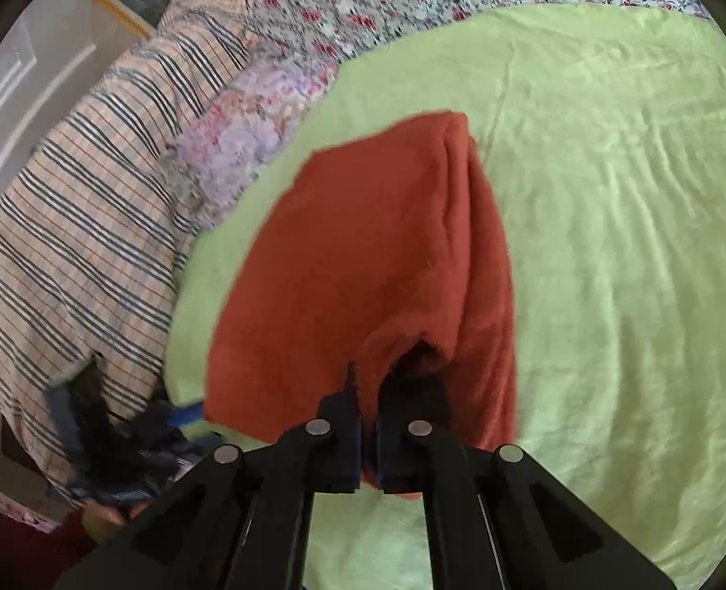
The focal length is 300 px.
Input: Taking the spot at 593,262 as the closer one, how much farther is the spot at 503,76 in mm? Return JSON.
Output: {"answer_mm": 103}
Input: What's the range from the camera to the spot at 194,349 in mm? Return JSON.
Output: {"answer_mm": 374}
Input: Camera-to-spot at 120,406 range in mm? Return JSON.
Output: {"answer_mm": 358}
